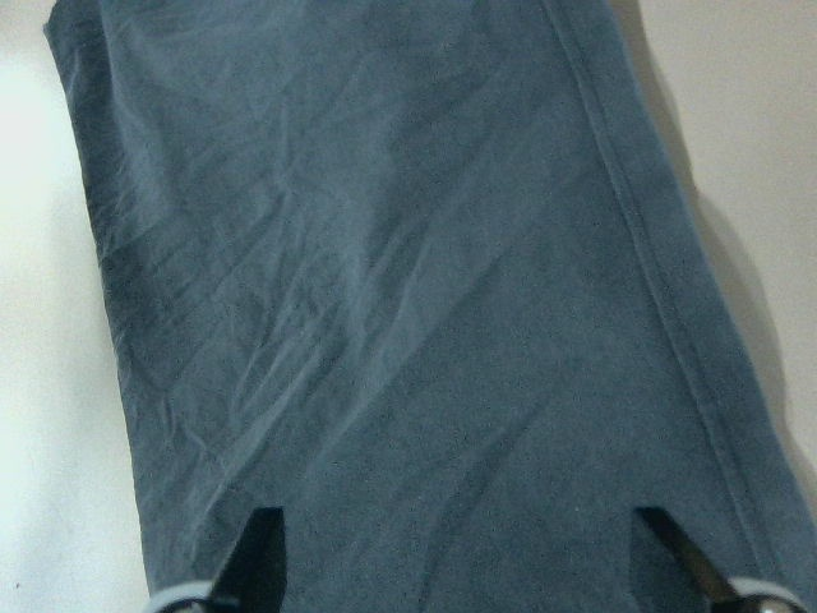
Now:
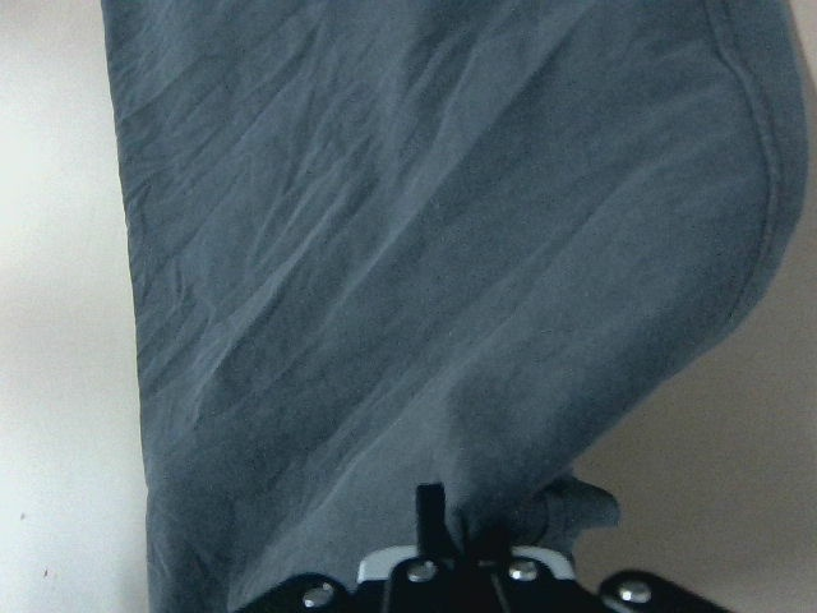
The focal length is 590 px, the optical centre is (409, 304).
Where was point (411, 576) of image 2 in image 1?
out of view
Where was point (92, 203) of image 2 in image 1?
[77, 314]
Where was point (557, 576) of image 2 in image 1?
on the gripper
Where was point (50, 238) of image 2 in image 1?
[37, 338]
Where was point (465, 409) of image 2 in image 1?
out of view
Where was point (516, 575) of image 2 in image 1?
out of view
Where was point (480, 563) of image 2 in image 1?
on the gripper
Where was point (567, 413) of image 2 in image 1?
out of view
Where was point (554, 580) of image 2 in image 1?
on the gripper
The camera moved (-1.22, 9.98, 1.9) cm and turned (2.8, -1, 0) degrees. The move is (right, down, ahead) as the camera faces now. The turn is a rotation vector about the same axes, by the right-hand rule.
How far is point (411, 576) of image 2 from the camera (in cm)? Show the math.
In image 1: out of view, so can't triangulate
Estimated depth ~ 11.0 cm
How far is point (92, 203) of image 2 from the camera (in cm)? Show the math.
In image 1: (77, 314)
Lens distortion: small
With the camera's turn undone = (77, 314) rotated by (-2.8, 1, 0) degrees = (90, 343)
Shift in y = 343 - 203 = 140 px
Pixels from centre = 343 - 304 = 39 px
Depth = (focal length * move down - pixels from centre * move ahead) / shift = (590 * 9.98 - 39 * 1.9) / 140 = (5888.2 - 74.1) / 140 = 5814.1 / 140 = 41.5 cm
